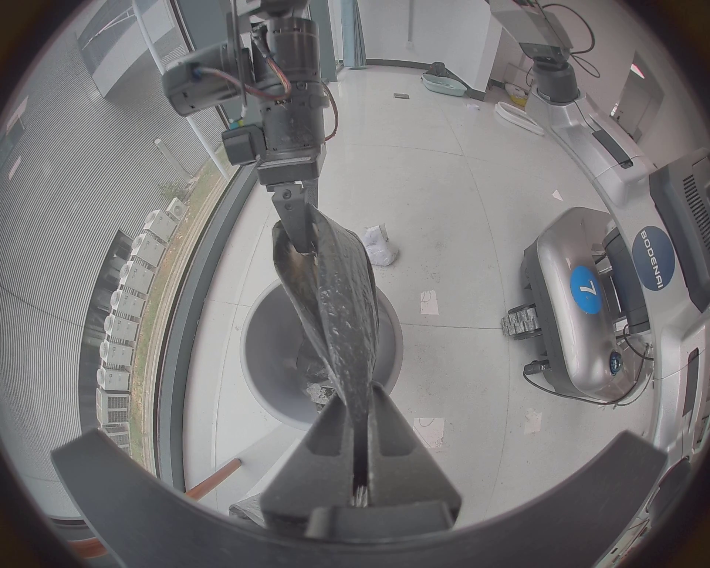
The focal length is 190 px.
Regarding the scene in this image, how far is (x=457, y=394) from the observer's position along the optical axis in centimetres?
40.3

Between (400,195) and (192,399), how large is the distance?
965 mm

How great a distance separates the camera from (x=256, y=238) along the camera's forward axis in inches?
23.93

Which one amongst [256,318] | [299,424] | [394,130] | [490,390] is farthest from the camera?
[394,130]

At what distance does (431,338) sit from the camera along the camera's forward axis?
0.461 metres

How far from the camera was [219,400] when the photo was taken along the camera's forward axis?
1.379 ft

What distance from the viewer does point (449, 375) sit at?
0.422 m

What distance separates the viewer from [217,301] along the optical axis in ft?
1.741

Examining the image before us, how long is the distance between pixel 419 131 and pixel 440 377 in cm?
112.2

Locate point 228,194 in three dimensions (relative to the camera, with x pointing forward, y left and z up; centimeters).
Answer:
(64.2, 50.4, 36.2)

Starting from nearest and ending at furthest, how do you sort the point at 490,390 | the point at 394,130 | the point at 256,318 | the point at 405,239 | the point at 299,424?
1. the point at 299,424
2. the point at 256,318
3. the point at 490,390
4. the point at 405,239
5. the point at 394,130

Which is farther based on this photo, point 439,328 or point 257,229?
point 257,229

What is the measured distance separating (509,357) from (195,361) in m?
0.920

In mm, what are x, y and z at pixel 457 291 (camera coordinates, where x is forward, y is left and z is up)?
(501, -292, -19)

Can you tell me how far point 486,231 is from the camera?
569 mm

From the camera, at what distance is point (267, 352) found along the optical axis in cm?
28.0

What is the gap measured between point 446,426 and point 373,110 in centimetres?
155.7

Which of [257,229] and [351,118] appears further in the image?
[351,118]

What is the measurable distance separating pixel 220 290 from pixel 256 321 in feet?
1.312

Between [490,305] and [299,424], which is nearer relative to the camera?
[299,424]

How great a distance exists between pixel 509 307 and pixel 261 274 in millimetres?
754

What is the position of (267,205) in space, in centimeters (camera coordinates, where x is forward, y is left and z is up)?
(66.6, 33.0, 30.4)

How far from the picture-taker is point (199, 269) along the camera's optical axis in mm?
520
